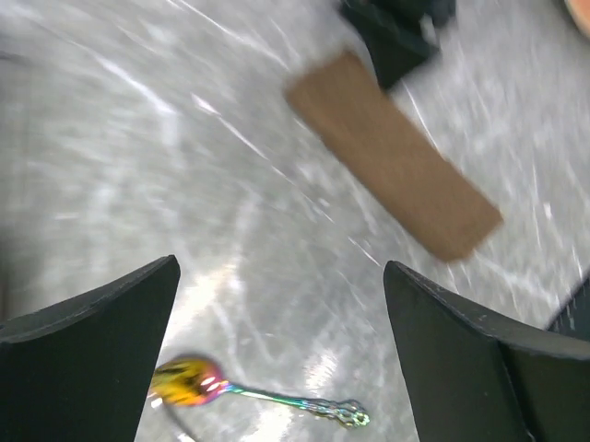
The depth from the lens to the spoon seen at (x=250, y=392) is 0.342 m.
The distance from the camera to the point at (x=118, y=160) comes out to 0.369 m.
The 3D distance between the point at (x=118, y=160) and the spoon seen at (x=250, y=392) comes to 0.267 m.
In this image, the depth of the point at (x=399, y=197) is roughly 0.353 m.
